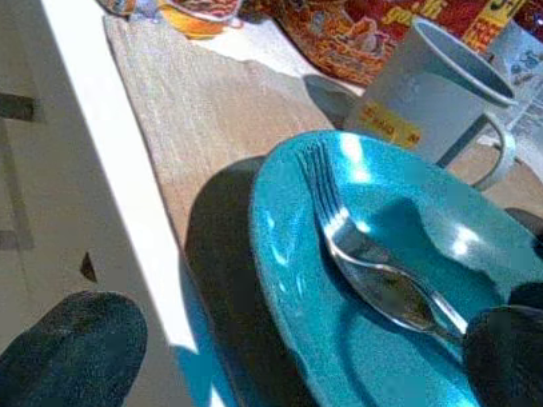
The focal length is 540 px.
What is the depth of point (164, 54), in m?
0.31
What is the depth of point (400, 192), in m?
0.29
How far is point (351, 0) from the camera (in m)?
0.40
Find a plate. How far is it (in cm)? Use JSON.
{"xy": [390, 386], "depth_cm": 21.3}
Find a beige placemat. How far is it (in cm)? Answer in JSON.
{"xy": [211, 110], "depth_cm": 29.3}
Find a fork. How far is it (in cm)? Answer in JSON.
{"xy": [386, 286], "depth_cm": 24.0}
